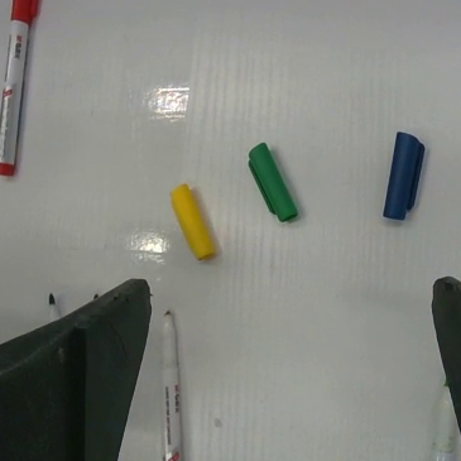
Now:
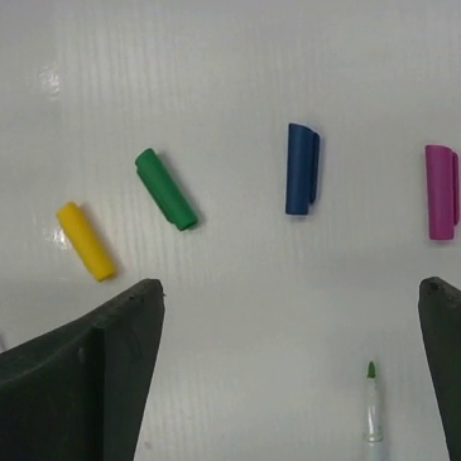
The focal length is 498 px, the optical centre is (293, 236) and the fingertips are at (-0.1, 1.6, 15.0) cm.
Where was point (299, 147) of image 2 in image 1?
[404, 154]
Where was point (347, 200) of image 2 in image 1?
[445, 210]
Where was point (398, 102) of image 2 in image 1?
out of view
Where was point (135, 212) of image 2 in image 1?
[241, 201]
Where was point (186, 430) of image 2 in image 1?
[257, 412]
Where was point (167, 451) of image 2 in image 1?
[235, 432]
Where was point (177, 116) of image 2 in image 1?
[292, 118]
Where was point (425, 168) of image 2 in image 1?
out of view
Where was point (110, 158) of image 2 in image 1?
[225, 150]
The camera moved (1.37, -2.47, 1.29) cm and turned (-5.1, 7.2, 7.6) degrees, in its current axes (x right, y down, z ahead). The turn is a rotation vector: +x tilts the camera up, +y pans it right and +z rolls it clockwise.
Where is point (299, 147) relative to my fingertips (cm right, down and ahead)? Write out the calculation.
Match in image 1: (404, 154)
Lens distortion: small
Without the rotation = (404, 154) rotated by (5.1, -7.2, -7.6) degrees = (327, 100)
Parallax in y = 100 - 147 = -47 px
Pixels from centre = 100 - 236 = -136 px
Depth = (focal length * move down - pixels from centre * move ahead) / parallax = (498 * (-2.47) - (-136) * 1.29) / (-47) = (-1230.06 - (-175.44)) / (-47) = -1054.62 / (-47) = 22.4 cm
Right of the camera = (x - centre x) * depth / focal length = (299 - 293) * 22.4 / 498 = 0.3 cm
Down from the camera = (y - centre y) * depth / focal length = (147 - 236) * 22.4 / 498 = -4.0 cm
From the fingertips = (right, down, depth) - fingertips = (0.3, -4.0, 22.4) - (-0.1, 1.6, 15.0) = (0.4, -5.6, 7.4) cm
Would the fingertips close on that exact spot? no
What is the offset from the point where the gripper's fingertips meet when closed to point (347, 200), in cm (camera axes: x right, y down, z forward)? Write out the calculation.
Match in image 1: (445, 210)
Lens distortion: small
Without the rotation = (445, 210) rotated by (5.1, -7.2, -7.6) degrees = (373, 151)
Parallax in y = 151 - 200 = -49 px
Pixels from centre = 151 - 236 = -85 px
Depth = (focal length * move down - pixels from centre * move ahead) / parallax = (498 * (-2.47) - (-85) * 1.29) / (-49) = (-1230.06 - (-109.65)) / (-49) = -1120.41 / (-49) = 22.9 cm
Right of the camera = (x - centre x) * depth / focal length = (347 - 293) * 22.9 / 498 = 2.5 cm
Down from the camera = (y - centre y) * depth / focal length = (200 - 236) * 22.9 / 498 = -1.7 cm
From the fingertips = (right, down, depth) - fingertips = (2.5, -1.7, 22.9) - (-0.1, 1.6, 15.0) = (2.6, -3.3, 7.9) cm
Would the fingertips close on that exact spot? no
